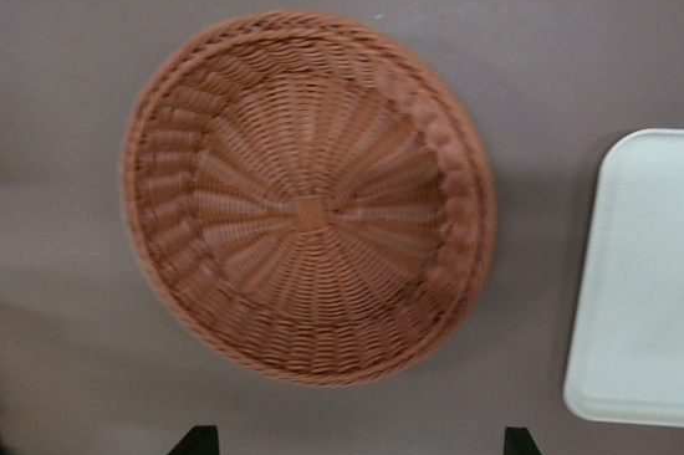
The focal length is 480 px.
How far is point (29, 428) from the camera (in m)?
0.558
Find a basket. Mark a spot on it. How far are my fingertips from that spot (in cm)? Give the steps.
Where the fingertips would meet: at (365, 432), depth ≈ 16.3 cm
Basket: at (307, 189), depth ≈ 39.8 cm
Ahead = object depth - fingertip depth = 39.8 - 16.3 = 23.5 cm
Right of the fingertips ≈ -6.5 cm
Down from the fingertips ≈ -12.5 cm
Total distance = sqrt(ahead^2 + right^2 + down^2) = sqrt(23.5^2 + (-6.5)^2 + (-12.5)^2) = 27.4 cm
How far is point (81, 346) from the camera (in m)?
0.506
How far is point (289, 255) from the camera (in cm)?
42.4
